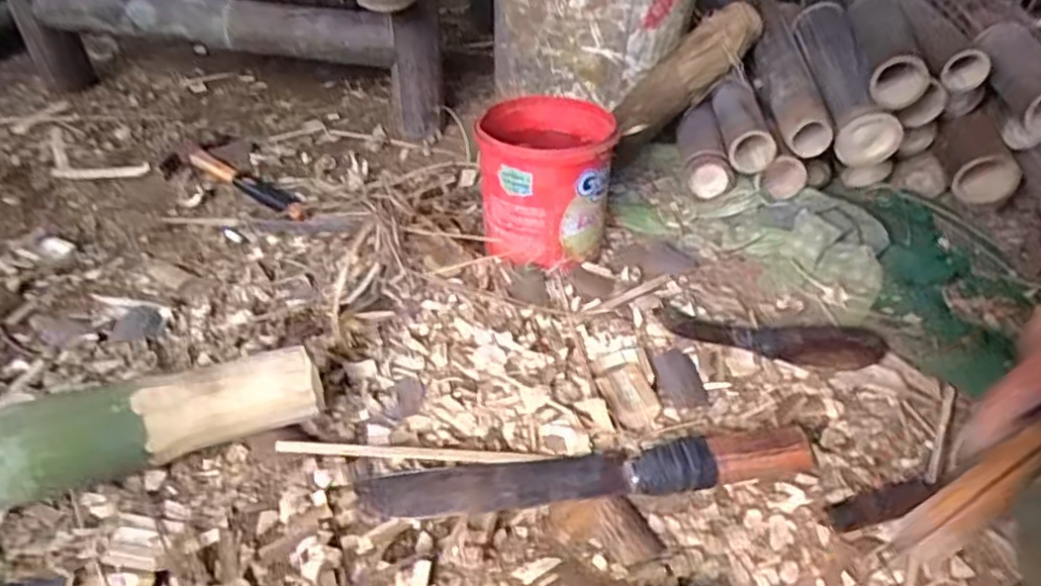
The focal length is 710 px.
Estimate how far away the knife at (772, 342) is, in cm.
69.1
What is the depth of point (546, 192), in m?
0.699
